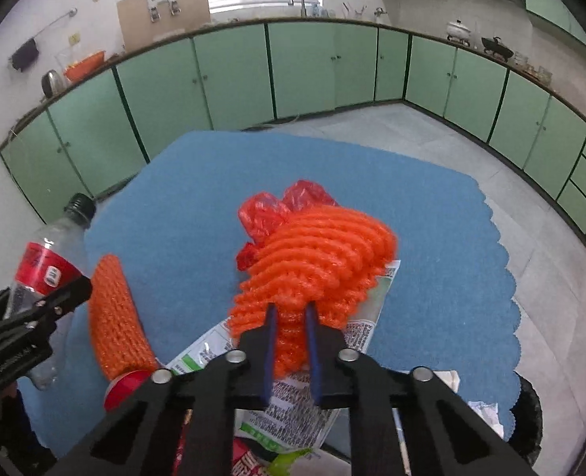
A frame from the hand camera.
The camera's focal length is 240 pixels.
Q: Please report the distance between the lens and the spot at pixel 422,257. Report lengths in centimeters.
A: Approximately 21.5 centimeters.
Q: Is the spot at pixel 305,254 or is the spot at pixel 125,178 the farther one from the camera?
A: The spot at pixel 125,178.
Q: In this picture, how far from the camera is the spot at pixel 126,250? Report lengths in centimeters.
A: Approximately 24.8 centimeters.
